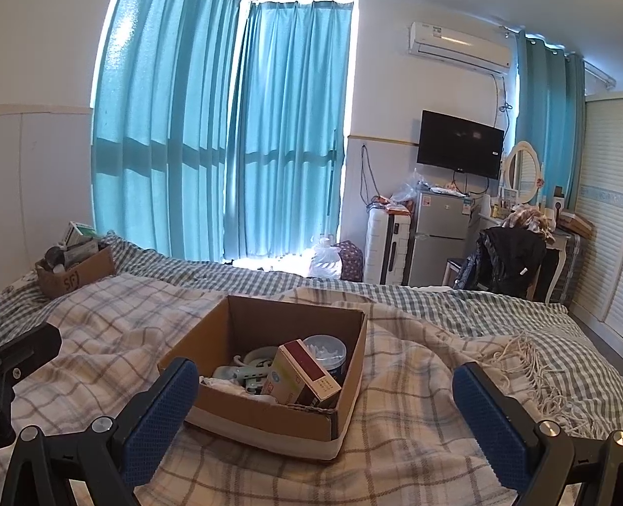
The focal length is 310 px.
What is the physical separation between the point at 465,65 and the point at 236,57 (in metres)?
1.902

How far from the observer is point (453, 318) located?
1.919ft

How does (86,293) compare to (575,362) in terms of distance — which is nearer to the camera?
(575,362)

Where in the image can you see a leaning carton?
[303, 376]

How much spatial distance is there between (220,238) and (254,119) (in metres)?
1.036

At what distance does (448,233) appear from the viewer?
2.012 meters

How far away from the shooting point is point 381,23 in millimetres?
1957

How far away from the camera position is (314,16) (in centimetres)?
206.4

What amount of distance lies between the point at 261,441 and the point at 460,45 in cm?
269.3

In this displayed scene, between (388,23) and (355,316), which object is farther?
(388,23)

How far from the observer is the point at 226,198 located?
249.5cm

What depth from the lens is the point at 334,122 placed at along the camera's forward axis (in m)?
2.367

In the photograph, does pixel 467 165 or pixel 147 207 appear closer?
pixel 147 207

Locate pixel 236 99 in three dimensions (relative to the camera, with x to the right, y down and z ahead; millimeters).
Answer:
(-630, -1284, 2262)

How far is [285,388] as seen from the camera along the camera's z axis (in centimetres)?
30.2

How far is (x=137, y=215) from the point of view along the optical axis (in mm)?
1283

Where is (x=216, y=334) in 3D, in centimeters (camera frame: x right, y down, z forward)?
(-14.5, 12.1, 43.4)

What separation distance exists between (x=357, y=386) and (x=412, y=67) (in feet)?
8.176
